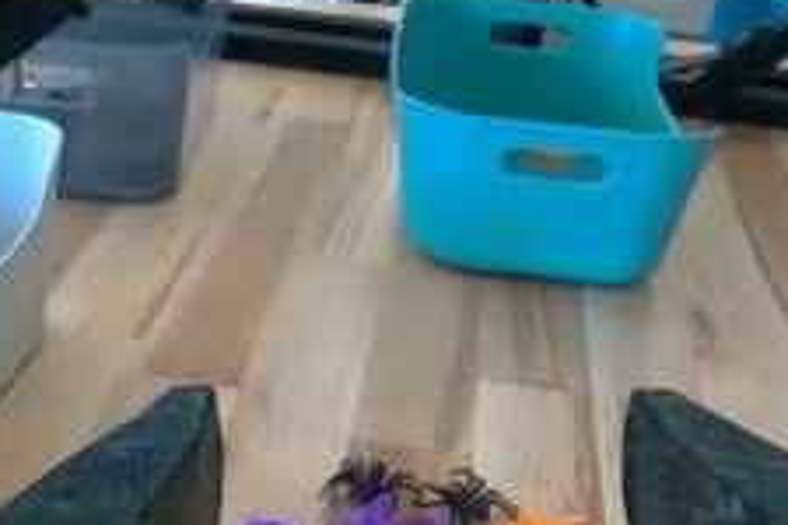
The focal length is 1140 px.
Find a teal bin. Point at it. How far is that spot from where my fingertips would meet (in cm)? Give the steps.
Where the fingertips would meet: at (436, 450), depth ≈ 11.0 cm
Teal bin: at (569, 148), depth ≈ 46.9 cm
Ahead = object depth - fingertip depth = 46.9 - 11.0 = 35.9 cm
Right of the fingertips ≈ 8.8 cm
Down from the fingertips ≈ -6.2 cm
Total distance = √(ahead² + right² + down²) = √(35.9² + 8.8² + (-6.2)²) = 37.5 cm
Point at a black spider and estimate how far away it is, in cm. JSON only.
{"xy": [467, 498], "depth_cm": 37.2}
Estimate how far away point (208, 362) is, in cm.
43.8
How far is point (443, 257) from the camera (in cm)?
51.7
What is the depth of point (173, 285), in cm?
48.6
